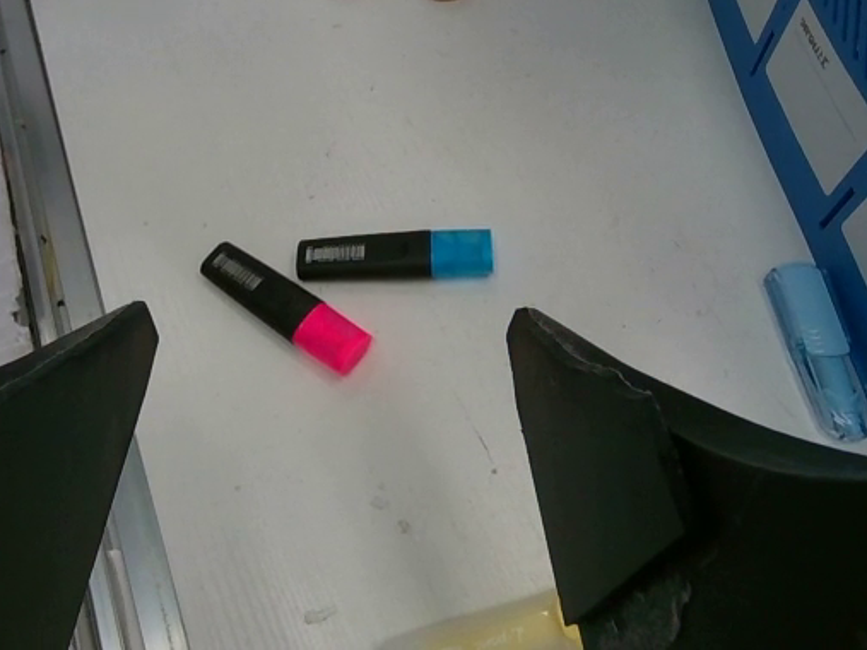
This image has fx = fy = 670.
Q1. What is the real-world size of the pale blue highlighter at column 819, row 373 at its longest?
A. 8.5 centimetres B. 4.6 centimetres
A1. A.

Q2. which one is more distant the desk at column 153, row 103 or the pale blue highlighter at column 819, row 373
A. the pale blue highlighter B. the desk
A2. B.

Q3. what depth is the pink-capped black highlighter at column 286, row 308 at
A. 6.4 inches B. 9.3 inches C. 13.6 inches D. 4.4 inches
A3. C.

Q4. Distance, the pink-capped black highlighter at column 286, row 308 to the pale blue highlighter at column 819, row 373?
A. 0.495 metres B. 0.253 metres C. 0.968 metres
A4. B.

